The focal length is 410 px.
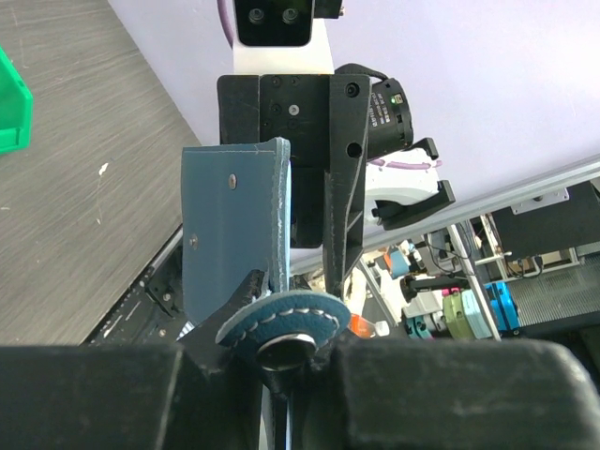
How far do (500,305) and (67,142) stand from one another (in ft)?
15.508

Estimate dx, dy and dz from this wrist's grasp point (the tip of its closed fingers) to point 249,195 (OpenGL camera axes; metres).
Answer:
(-0.010, 0.030, -0.007)

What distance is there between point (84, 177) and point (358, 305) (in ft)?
2.422

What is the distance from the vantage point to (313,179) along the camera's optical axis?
9.00 inches

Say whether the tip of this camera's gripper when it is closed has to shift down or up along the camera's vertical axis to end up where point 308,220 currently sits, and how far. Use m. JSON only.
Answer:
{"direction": "up", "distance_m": 0.021}

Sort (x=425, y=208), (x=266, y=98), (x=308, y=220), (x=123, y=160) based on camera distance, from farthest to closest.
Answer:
1. (x=123, y=160)
2. (x=425, y=208)
3. (x=308, y=220)
4. (x=266, y=98)

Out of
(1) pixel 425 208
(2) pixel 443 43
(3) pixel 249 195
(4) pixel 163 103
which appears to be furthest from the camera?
(4) pixel 163 103

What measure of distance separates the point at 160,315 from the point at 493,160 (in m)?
0.669

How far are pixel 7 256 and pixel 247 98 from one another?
38.8 cm

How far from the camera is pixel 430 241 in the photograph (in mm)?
1065

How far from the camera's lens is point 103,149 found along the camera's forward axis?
0.610 metres

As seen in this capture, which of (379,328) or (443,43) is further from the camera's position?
(379,328)

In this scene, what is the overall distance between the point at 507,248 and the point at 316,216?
0.889 m

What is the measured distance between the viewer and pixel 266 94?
215mm

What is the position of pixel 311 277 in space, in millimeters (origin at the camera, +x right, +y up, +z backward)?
(28, -129, -1010)

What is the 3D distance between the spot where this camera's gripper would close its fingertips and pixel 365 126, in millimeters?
99

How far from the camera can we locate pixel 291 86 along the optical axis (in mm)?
215

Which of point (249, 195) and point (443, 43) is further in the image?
point (443, 43)

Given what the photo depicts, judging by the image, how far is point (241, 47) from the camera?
0.222 m

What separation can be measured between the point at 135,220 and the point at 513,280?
4990 millimetres

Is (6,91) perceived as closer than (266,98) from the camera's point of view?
No

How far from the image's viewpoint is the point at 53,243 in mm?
487

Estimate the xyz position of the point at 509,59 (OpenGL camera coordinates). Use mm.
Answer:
(357, 283, -706)

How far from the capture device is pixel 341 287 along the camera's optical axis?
17.9cm

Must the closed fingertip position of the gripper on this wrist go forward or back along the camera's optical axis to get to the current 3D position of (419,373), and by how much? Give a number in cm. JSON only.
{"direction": "back", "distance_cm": 11.6}

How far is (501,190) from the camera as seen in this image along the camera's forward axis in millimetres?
823

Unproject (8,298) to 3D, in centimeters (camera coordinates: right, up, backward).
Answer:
(-31.6, -8.0, -42.0)
